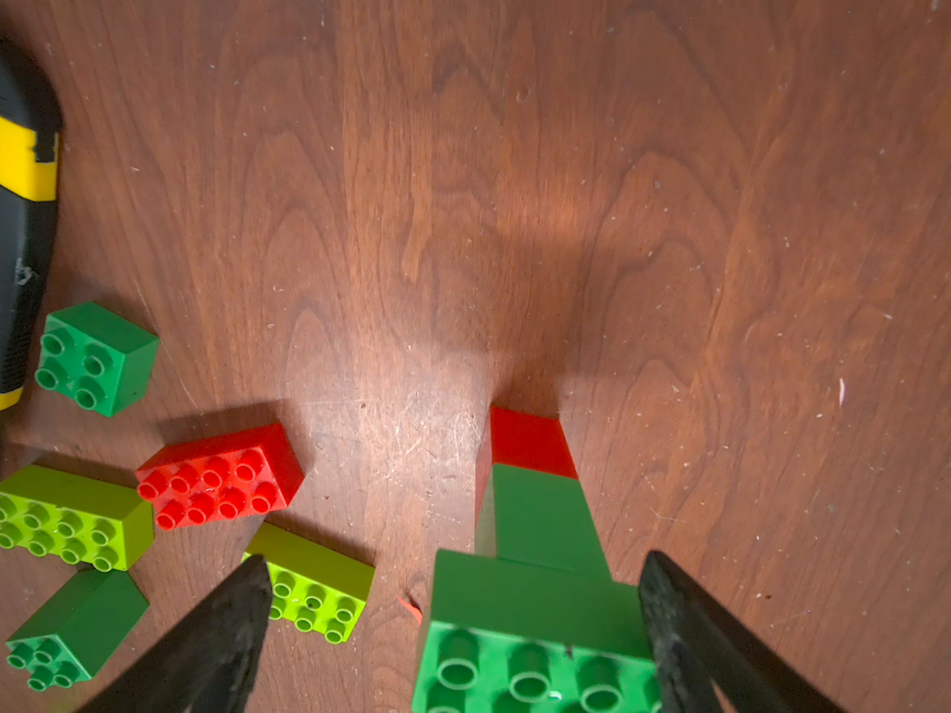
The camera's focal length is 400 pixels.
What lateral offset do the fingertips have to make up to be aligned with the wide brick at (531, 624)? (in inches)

right 0.6in

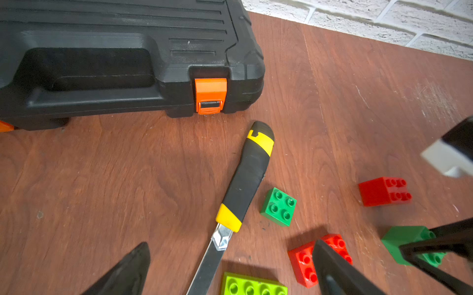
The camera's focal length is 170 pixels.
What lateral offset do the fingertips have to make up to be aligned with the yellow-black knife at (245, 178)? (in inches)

right 0.6in

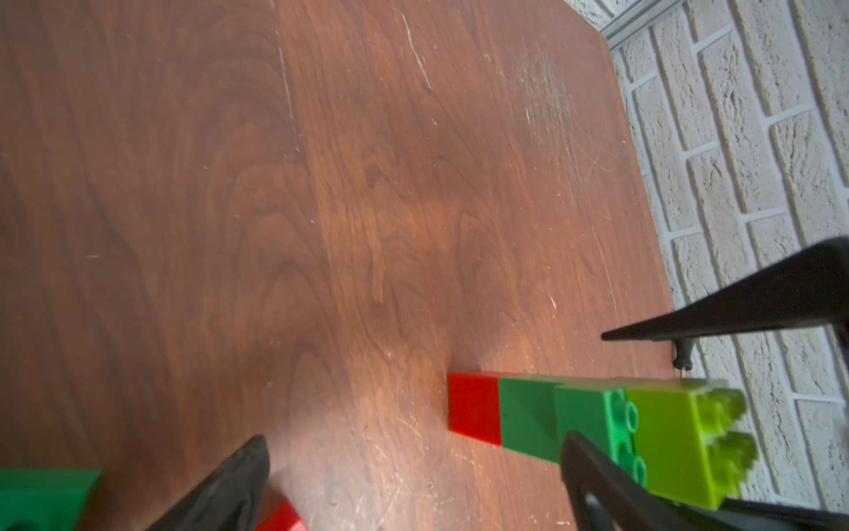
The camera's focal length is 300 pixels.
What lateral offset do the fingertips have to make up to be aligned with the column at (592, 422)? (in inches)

right 2.4in

